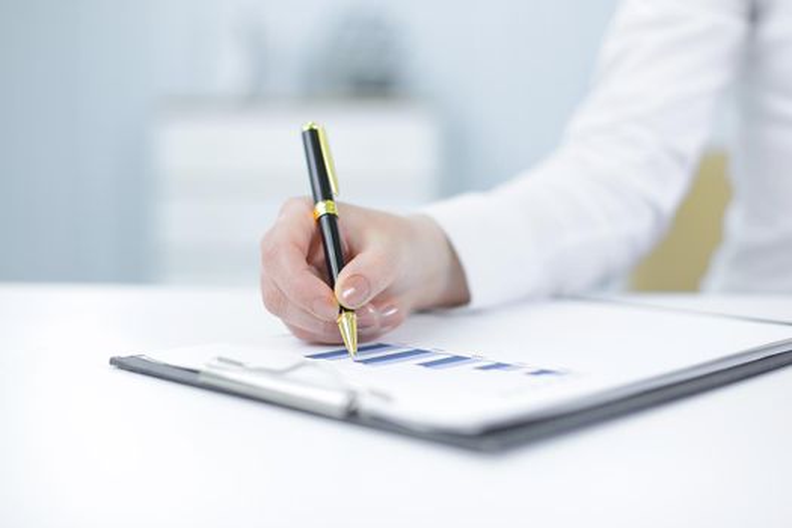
the spot at (735, 281) vs the shirt cuff farther: spot at (735, 281)
the metal clip on clipboard near (284, 385) camera depth (cm): 72.4
larger camera distance the pen or the spot at (583, 222): spot at (583, 222)
the gold pen clip near (328, 159) depth from viewpoint (cm): 90.7
farther item, the spot at (634, 94) vs the spot at (365, 329): spot at (634, 94)
